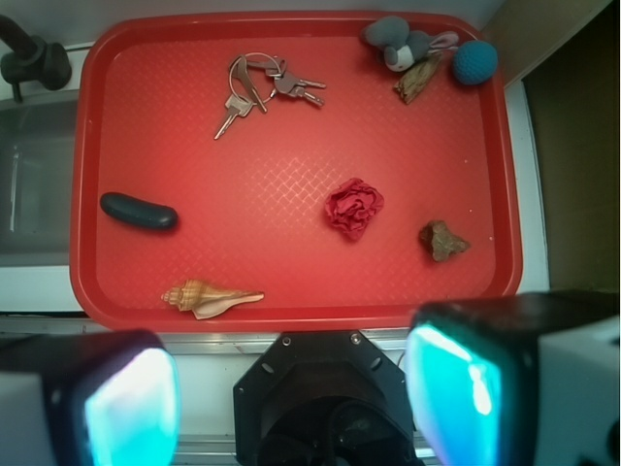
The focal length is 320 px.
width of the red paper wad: 4 cm.
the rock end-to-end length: 4 cm.
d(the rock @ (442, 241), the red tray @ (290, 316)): 14 cm.
